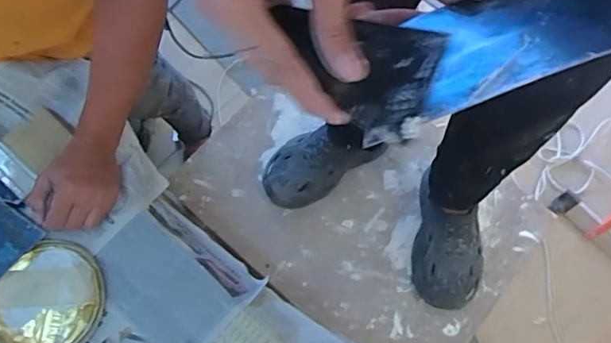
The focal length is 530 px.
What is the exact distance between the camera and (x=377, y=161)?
103.9cm

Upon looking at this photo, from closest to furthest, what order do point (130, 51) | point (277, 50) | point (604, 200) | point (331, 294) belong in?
point (277, 50)
point (130, 51)
point (331, 294)
point (604, 200)

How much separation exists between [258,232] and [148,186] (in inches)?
10.51

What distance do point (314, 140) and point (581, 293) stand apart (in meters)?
1.064

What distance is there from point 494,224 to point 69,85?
77.8cm

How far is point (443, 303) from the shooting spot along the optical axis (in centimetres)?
90.6

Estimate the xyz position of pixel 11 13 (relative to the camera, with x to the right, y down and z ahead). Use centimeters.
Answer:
(-36.2, -19.4, 63.5)

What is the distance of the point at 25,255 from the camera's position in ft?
2.273

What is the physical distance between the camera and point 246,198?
3.328 feet

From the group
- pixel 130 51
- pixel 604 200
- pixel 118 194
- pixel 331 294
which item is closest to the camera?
pixel 130 51

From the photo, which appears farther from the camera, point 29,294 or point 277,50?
point 29,294

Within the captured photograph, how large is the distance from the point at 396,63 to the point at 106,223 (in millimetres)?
547

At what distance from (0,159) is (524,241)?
891 millimetres

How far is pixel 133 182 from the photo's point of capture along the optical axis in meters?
0.761

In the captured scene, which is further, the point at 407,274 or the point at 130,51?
the point at 407,274

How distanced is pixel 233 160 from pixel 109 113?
36.5 centimetres

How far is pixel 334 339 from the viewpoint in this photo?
30.01 inches

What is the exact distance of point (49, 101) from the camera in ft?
2.493

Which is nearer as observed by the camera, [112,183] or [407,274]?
[112,183]

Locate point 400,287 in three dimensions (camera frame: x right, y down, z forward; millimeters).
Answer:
(168, 208, 960)

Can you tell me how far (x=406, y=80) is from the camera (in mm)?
285

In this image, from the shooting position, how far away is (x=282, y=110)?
1.075 metres

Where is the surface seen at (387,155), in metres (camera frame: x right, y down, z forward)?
(0.159, -0.032, 1.038)
